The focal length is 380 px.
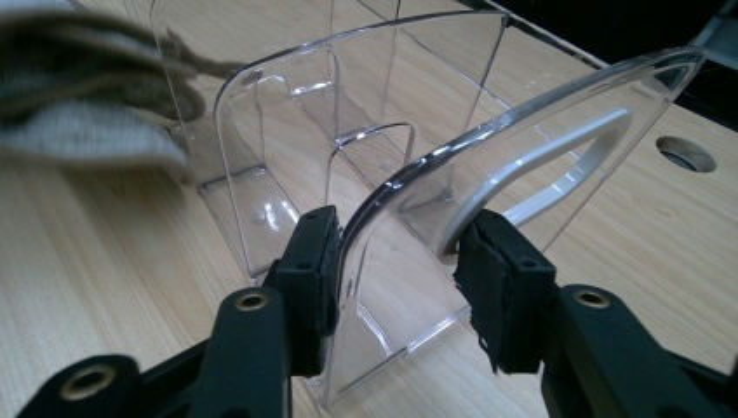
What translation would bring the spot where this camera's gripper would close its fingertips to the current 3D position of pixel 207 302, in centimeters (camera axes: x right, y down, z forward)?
(-9.4, 4.3, 8.7)

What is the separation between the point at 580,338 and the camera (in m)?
0.06

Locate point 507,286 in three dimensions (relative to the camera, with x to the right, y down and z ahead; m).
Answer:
(0.028, 0.016, 0.076)

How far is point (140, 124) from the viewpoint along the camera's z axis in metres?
0.23

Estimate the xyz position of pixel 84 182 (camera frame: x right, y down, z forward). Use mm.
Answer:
(-183, -17, 243)

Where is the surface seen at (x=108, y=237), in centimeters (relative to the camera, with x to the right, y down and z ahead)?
(-15.0, 1.7, 21.7)

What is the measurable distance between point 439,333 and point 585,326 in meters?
0.15

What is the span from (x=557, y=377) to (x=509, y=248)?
0.084 ft

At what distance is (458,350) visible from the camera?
0.20 m

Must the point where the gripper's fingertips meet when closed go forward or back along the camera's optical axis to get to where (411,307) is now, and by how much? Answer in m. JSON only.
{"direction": "forward", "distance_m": 0.098}

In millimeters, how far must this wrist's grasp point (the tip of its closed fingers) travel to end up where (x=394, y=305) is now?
109

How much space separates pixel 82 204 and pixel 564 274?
0.993ft

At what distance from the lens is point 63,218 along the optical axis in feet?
0.73

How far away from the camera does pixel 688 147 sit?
1.159 ft

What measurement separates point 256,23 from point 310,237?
0.40m

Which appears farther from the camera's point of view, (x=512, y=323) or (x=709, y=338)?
(x=709, y=338)

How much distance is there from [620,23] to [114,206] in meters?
1.77

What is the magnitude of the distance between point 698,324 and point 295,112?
310 millimetres

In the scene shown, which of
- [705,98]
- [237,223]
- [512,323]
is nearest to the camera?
[512,323]

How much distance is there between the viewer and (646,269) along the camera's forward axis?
0.25 metres

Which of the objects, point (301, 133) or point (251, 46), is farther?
point (251, 46)

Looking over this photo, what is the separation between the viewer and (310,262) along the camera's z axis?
7.5cm

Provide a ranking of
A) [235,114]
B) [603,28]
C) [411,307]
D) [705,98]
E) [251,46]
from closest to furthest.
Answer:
[411,307] < [235,114] < [251,46] < [603,28] < [705,98]

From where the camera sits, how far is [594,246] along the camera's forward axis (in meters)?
0.26

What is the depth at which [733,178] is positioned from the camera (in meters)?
0.32

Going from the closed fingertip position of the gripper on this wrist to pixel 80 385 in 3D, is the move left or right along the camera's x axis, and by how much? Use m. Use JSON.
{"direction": "left", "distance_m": 0.050}
